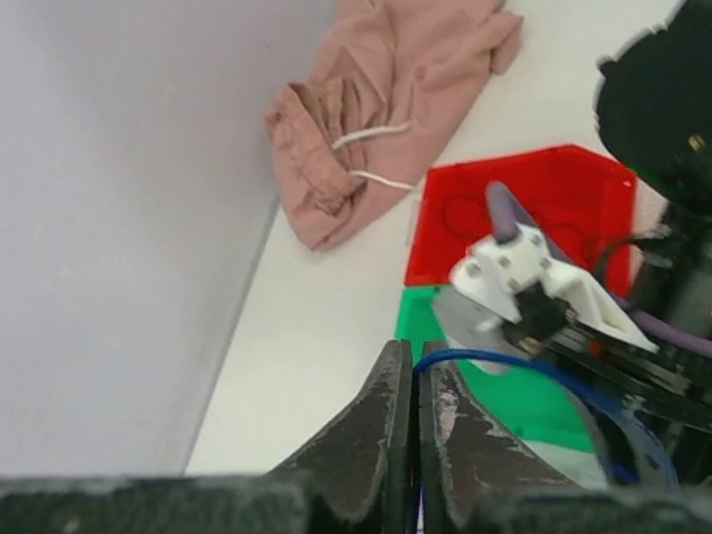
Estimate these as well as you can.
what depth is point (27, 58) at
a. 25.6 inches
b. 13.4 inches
a
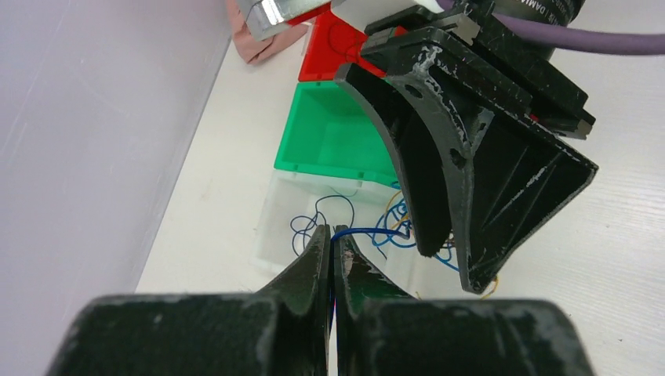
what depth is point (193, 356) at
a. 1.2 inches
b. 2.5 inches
a
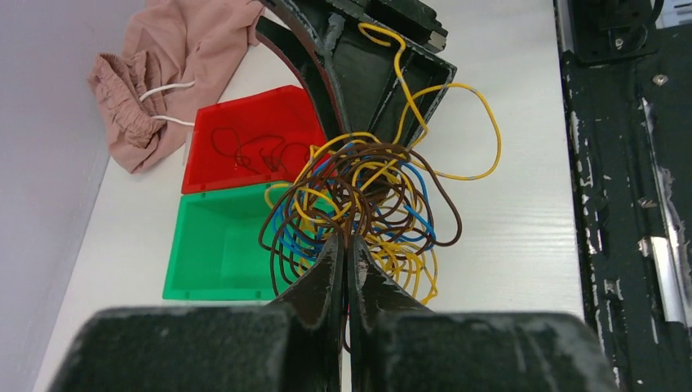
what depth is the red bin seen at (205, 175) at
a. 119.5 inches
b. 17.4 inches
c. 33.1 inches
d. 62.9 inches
b
